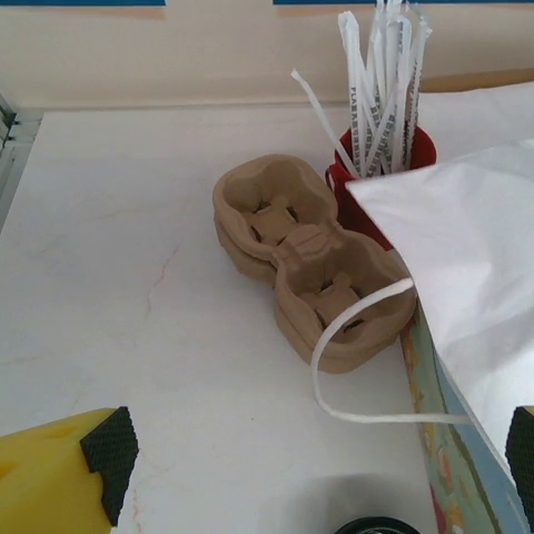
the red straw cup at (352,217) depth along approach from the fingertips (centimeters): 36.1
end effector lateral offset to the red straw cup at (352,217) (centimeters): right by 3.7
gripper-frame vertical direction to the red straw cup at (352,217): down
